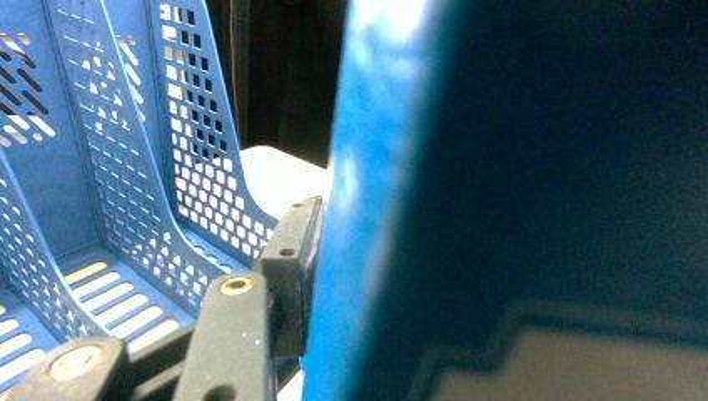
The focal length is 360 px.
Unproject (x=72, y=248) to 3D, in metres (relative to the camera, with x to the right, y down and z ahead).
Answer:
(-0.299, 0.050, 0.380)

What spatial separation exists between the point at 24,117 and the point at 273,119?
4.693 feet

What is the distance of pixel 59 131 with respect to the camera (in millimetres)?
331

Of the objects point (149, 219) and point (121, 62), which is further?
point (149, 219)

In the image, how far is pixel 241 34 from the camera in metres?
1.516

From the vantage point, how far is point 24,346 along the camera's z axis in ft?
0.950

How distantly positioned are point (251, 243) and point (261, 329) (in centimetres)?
33.1

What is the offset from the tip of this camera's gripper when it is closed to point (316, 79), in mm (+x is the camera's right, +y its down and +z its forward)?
(-167, -508, 1381)

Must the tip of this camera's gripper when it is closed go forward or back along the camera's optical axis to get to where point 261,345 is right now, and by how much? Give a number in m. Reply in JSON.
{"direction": "back", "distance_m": 0.050}

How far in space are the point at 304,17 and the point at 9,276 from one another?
4.427 ft

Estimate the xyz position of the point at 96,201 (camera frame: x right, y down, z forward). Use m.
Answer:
(-0.270, 0.001, 0.375)

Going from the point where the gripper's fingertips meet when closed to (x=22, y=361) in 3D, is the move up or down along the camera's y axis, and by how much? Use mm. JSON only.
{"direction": "down", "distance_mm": 118}

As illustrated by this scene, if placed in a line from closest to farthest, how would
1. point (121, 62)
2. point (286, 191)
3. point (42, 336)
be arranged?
point (121, 62)
point (42, 336)
point (286, 191)

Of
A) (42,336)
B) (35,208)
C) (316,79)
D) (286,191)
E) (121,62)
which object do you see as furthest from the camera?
(316,79)

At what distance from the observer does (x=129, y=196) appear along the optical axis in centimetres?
33.0

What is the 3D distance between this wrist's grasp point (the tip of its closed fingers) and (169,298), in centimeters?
31.4

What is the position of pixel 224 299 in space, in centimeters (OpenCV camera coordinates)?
(-2.8, 2.1, 7.7)

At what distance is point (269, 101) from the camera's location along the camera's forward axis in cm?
165.7

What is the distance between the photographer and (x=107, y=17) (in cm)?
25.9

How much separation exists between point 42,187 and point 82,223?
53mm

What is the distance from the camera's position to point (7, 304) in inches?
12.60

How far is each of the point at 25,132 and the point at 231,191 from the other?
17.8 cm

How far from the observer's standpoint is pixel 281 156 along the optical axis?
70.4cm

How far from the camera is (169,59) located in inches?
14.01

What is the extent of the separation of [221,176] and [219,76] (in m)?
0.104

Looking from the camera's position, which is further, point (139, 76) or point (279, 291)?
point (139, 76)
